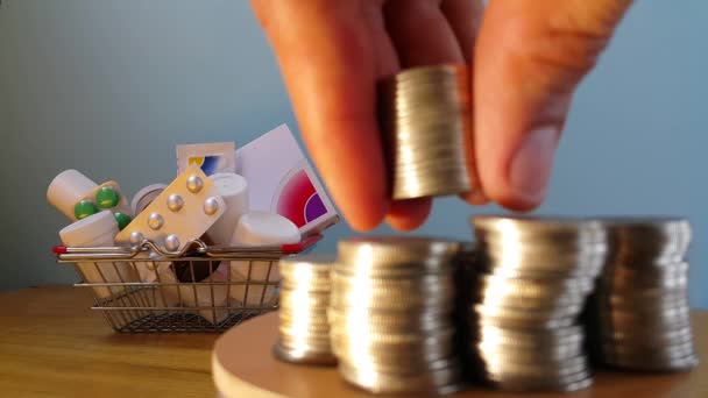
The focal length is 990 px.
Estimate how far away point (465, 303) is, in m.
0.370
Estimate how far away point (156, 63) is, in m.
0.712
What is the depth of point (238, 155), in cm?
59.1
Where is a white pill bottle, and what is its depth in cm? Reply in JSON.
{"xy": [259, 270], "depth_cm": 53.0}
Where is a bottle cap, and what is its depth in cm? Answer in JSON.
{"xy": [264, 229], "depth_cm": 53.1}
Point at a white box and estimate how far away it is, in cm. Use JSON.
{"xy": [284, 182], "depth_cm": 57.9}
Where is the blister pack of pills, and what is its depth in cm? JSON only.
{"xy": [177, 213], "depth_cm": 52.7}
